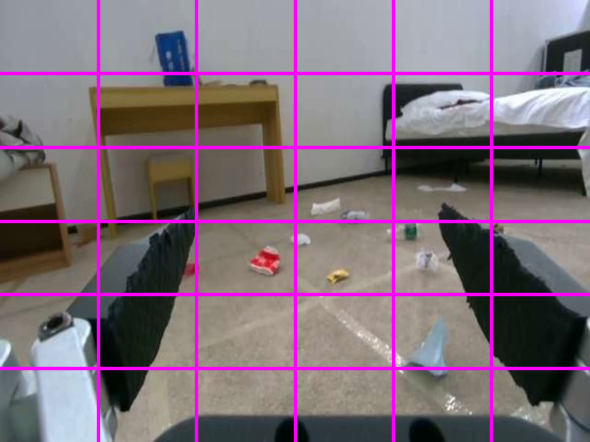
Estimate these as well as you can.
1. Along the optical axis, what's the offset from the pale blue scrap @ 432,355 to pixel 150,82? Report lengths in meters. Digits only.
1.83
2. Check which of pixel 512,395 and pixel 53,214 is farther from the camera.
pixel 53,214
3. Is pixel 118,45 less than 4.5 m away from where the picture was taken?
yes
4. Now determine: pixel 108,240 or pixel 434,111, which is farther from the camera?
pixel 434,111
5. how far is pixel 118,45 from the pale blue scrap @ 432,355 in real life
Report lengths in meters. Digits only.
2.76
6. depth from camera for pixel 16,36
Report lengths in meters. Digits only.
2.12
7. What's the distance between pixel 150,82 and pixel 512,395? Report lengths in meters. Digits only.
2.80
